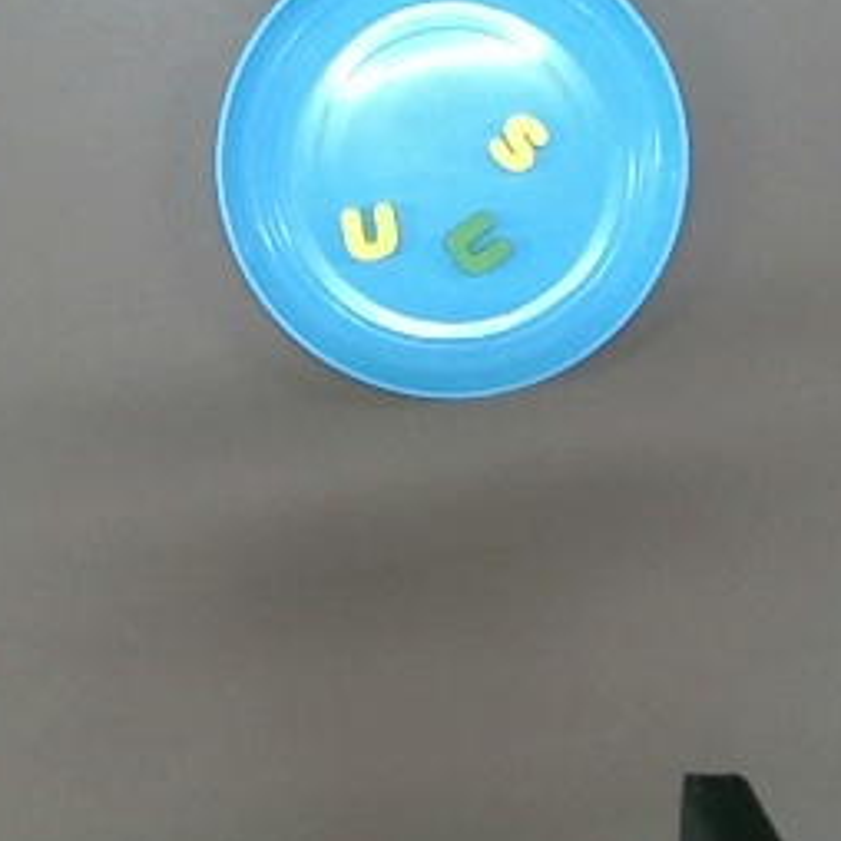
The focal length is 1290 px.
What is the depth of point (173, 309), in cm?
57.3
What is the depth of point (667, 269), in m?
0.57
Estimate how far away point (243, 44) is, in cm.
55.5
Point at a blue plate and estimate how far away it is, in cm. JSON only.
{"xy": [309, 137], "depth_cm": 55.2}
